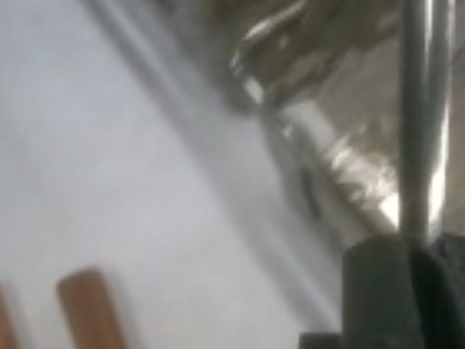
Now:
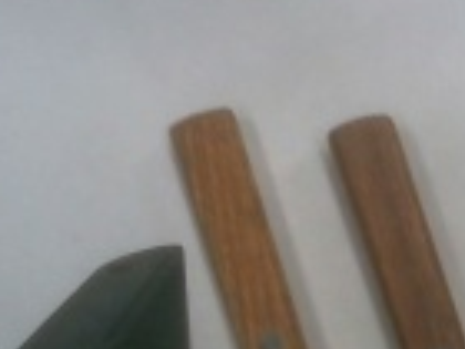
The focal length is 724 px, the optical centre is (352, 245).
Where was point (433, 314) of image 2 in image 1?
out of view
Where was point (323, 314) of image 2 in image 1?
out of view
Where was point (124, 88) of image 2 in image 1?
out of view
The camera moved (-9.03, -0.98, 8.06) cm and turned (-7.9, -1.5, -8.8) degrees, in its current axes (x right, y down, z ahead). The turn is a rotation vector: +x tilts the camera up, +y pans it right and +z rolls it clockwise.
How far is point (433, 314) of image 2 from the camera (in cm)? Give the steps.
Match in image 1: out of view, so can't triangulate
Estimated depth ≈ 15.8 cm
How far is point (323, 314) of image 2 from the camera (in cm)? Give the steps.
Match in image 1: out of view, so can't triangulate
Estimated depth ≈ 16.9 cm
